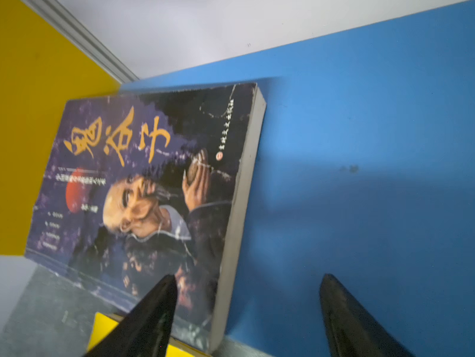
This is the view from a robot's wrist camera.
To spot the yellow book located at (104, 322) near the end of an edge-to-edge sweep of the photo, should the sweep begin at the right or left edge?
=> right
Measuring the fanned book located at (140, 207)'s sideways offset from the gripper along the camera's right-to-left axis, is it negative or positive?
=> positive
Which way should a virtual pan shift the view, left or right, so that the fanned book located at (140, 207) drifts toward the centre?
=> left
